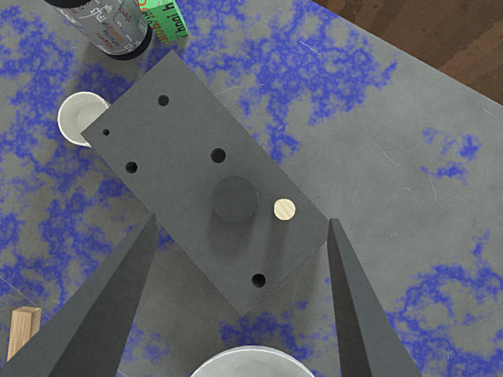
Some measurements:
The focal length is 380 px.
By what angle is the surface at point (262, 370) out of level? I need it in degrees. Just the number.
0
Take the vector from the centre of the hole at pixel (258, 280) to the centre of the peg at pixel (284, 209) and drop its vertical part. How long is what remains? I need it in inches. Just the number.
2.3
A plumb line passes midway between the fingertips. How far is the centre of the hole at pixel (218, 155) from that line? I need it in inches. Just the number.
2.1
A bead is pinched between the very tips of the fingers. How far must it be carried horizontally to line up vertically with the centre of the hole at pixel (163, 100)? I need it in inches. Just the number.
4.5
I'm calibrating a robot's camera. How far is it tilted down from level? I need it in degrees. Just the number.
87
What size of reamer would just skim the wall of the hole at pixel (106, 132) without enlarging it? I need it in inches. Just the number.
0.2
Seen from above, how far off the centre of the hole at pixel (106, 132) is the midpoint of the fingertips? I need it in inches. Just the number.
5.4
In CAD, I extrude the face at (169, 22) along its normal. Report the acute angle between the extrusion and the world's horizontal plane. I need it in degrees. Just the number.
0
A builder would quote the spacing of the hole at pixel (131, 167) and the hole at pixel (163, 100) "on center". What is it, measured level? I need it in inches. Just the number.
2.3
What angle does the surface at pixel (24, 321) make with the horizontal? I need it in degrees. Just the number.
0
